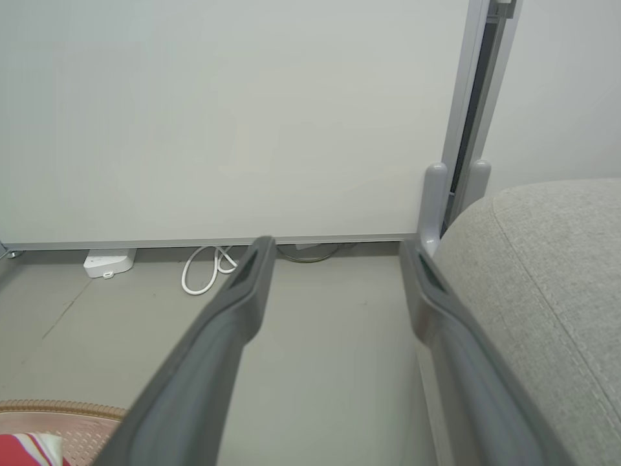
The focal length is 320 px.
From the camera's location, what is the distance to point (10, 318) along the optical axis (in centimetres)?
66.2

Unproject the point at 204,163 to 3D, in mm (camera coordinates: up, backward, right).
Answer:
(125, -584, -188)

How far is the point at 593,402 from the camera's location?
0.461 feet

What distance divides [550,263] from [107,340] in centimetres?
69.1

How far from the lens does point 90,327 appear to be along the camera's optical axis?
629 mm

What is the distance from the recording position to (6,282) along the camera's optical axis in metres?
0.750

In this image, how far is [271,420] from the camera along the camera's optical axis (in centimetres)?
46.5

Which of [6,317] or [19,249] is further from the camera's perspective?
[19,249]

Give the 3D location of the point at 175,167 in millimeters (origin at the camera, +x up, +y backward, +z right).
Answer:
(119, -593, -243)

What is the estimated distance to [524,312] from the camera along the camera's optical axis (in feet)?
0.647

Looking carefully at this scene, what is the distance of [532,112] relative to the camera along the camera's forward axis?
1.624 ft

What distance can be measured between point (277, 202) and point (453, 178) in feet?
1.121

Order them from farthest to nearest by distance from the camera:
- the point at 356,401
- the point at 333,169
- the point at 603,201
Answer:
the point at 333,169 > the point at 356,401 > the point at 603,201

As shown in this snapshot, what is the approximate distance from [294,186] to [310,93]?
0.170 m

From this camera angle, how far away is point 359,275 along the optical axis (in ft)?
2.259

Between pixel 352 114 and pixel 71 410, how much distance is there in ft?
1.730

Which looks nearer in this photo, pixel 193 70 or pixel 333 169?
pixel 193 70

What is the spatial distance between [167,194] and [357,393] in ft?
1.617

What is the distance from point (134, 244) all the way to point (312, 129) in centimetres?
46.6

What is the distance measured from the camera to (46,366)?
0.567m

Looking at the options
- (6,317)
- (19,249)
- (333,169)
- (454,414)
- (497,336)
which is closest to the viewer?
(454,414)

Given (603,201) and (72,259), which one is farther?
(72,259)

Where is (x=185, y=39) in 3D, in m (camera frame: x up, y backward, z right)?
(0.280, -0.466, -0.181)
